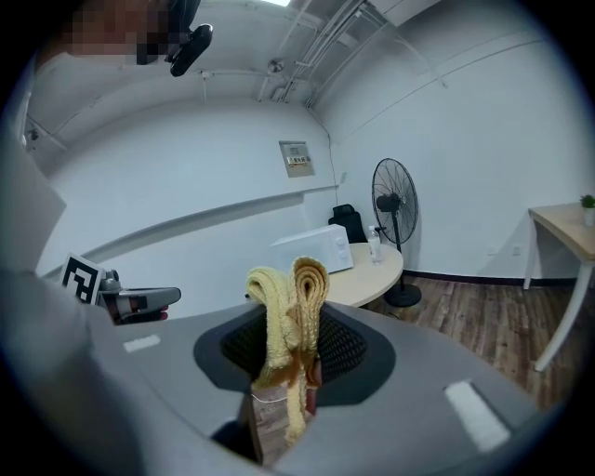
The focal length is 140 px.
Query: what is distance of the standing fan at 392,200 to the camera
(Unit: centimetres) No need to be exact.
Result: 111 cm.
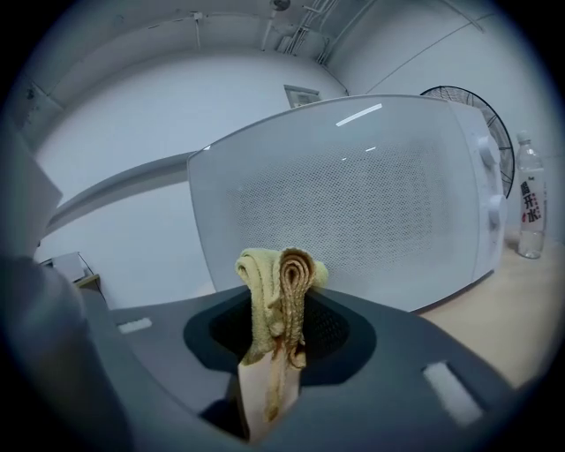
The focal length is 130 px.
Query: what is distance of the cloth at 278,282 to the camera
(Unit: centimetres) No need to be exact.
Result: 8 cm.
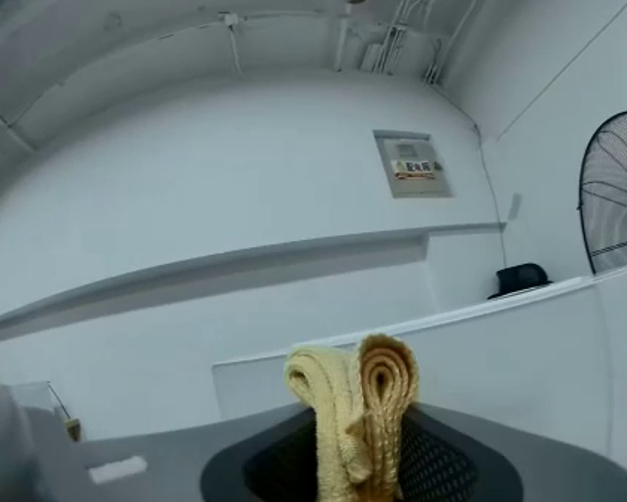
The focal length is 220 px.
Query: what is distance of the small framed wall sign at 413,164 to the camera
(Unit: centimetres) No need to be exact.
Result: 138 cm.
